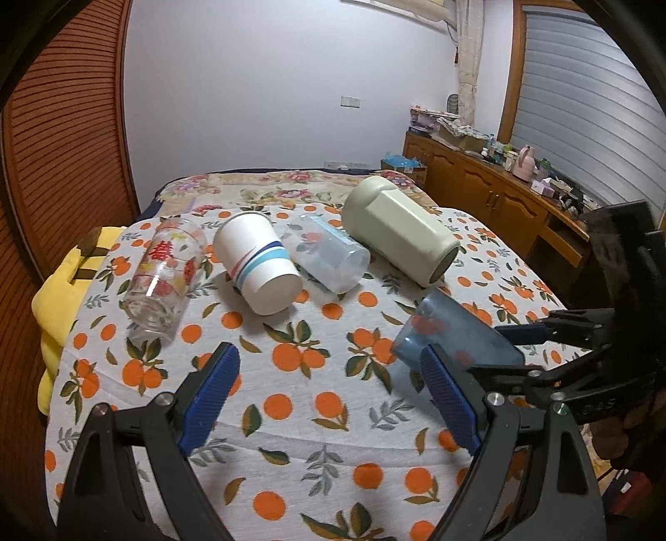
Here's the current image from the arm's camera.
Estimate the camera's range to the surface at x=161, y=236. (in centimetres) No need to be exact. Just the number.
21
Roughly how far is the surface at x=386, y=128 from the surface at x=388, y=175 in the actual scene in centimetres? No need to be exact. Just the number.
102
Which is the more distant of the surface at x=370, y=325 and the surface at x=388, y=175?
surface at x=388, y=175
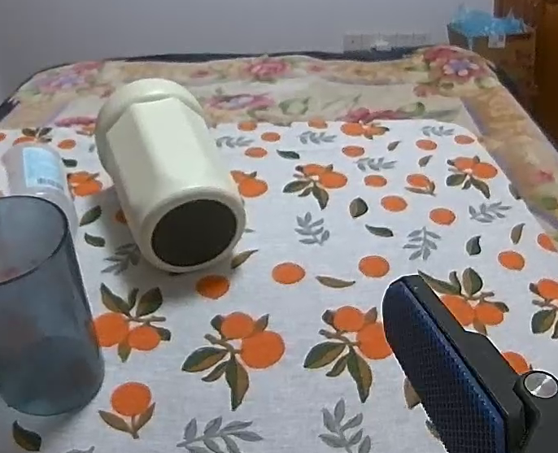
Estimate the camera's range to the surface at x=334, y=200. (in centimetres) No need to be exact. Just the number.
39
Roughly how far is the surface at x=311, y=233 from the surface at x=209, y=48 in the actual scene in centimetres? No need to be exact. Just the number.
207
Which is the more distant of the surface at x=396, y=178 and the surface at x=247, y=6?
surface at x=247, y=6
